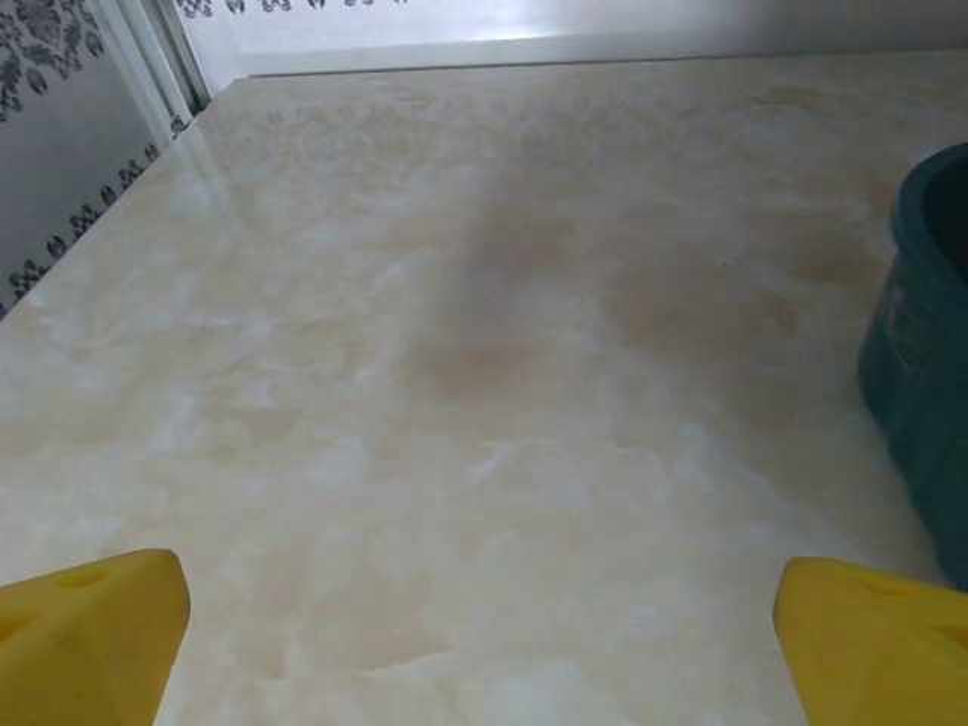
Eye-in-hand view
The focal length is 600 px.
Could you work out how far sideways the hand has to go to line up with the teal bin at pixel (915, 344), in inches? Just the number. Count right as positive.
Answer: 4.1
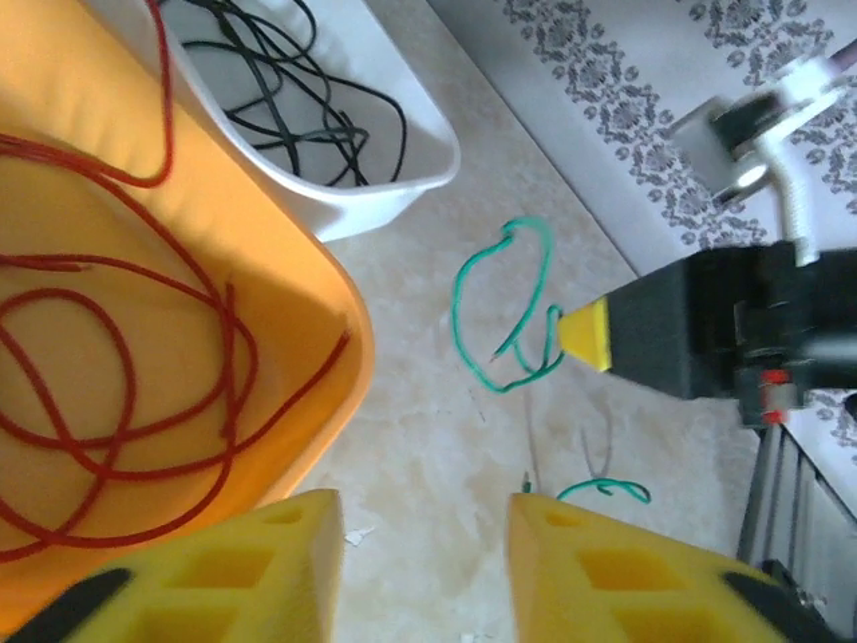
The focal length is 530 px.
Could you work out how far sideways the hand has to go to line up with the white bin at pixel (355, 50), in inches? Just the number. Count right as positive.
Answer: -1.8
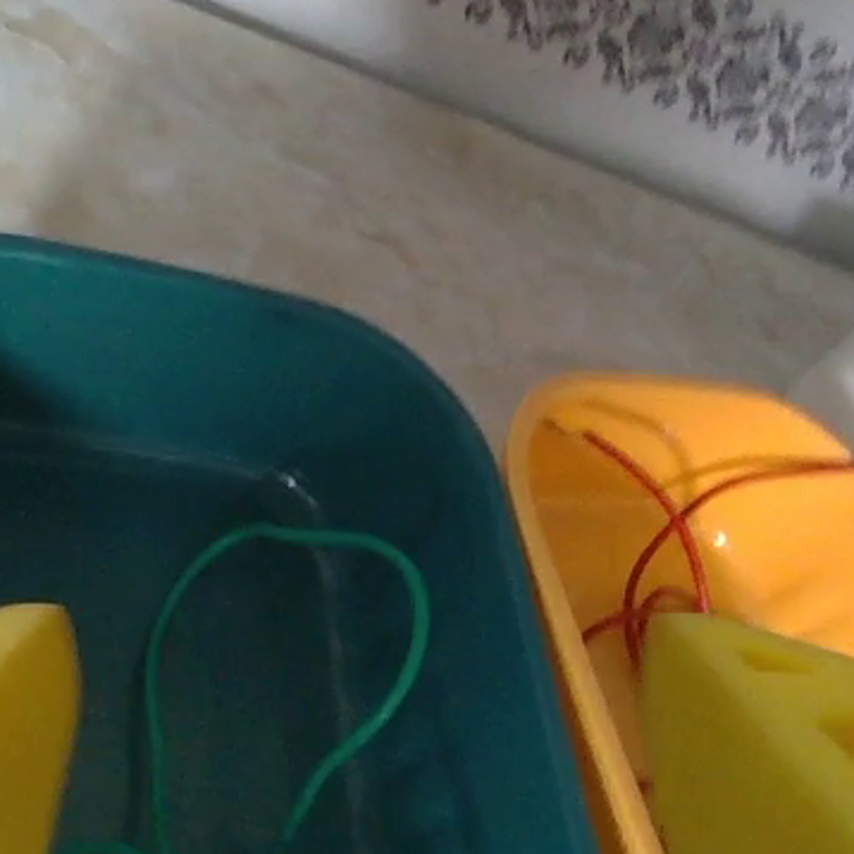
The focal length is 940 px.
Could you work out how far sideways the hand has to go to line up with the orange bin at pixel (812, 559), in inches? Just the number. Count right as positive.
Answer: 6.2
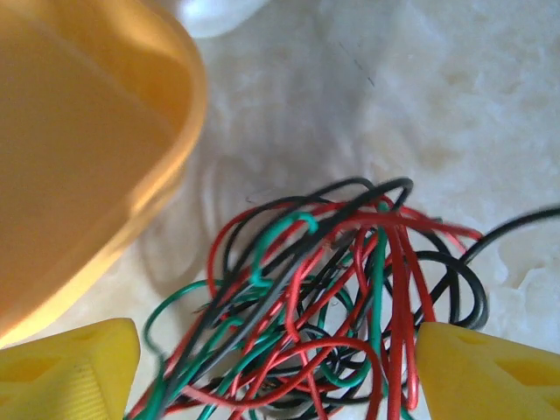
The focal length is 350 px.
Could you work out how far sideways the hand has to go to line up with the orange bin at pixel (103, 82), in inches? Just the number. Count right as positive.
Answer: -3.8
